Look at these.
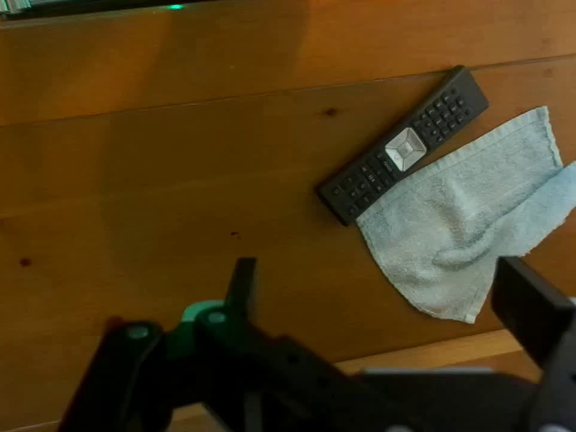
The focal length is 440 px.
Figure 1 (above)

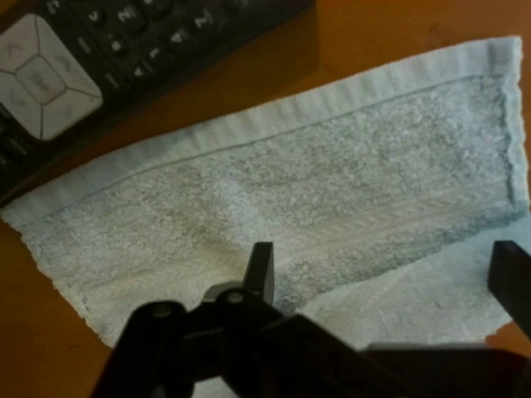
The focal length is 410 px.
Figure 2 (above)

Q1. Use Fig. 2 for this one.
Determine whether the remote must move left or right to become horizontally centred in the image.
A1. right

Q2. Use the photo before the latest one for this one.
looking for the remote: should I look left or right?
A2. right

